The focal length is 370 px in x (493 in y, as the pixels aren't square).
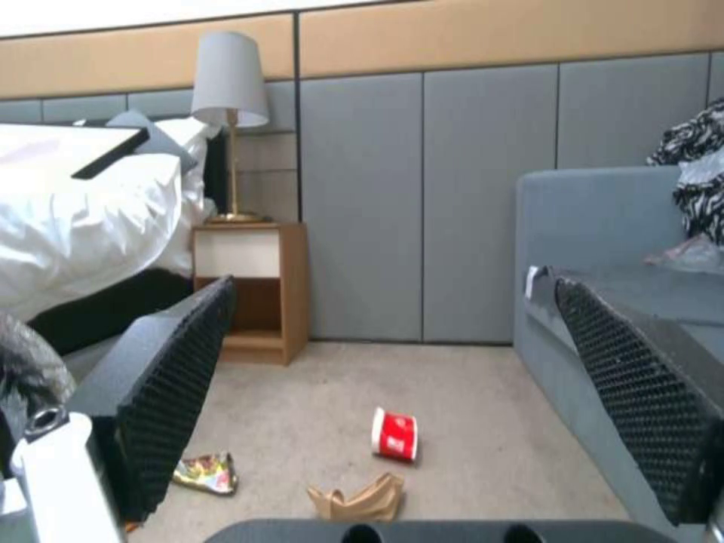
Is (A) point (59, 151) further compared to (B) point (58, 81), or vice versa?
(B) point (58, 81)

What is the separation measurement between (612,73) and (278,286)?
1506mm

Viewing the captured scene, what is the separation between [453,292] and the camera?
64.54 inches

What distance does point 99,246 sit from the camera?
101.0 cm

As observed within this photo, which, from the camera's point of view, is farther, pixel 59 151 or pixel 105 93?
pixel 105 93

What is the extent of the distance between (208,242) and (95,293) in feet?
1.513

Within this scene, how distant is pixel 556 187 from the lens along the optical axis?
137.7cm

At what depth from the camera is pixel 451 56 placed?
153.9cm

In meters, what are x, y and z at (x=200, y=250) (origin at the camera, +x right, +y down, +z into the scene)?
(-0.635, -0.061, 1.467)

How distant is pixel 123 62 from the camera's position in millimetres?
1760

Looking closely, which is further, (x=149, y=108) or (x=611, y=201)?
(x=149, y=108)

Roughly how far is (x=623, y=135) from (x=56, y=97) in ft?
8.532

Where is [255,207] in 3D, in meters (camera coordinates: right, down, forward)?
(-0.501, -0.225, 1.747)

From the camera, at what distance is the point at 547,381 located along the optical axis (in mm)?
1144

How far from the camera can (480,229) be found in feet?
5.224

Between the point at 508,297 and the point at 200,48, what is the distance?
1.494 m

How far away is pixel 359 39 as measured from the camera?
1591mm
